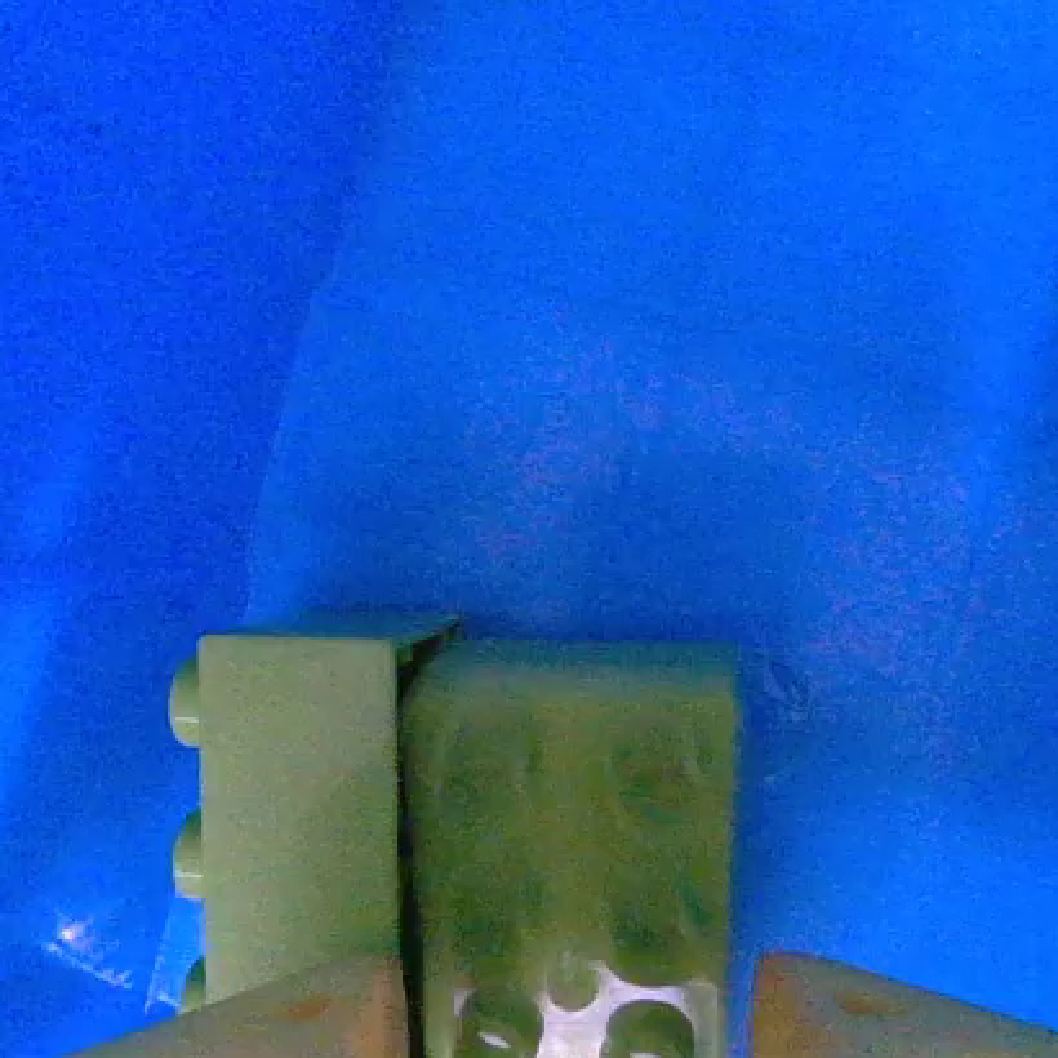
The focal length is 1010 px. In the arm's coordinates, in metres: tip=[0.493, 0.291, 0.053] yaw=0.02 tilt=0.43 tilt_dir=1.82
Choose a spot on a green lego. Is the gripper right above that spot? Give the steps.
Green lego: pixel (571, 801)
Going straight down, the gripper lands at: (576, 1004)
Gap right in the image ≈ -0.001 m
Gap up in the image ≈ 0.020 m
Image right, in the arm's axes = (cos(yaw), sin(yaw)) = (cos(0.02), sin(0.02)) = (1.000, 0.020)
Image up, in the arm's axes = (-sin(yaw), cos(yaw)) = (-0.020, 1.000)
Move = gap right × image right + gap up × image up = -0.001 × (1.000, 0.020) + 0.020 × (-0.020, 1.000) = (-0.001, 0.020) m
New position = tip + move = (0.493, 0.291) + (-0.001, 0.020) = (0.492, 0.311) m
Length of the move = √((-0.001)² + 0.020²) = 0.02002 m
Lined up (within 0.02 m)? 0.02002 ≥ 0.02, so no
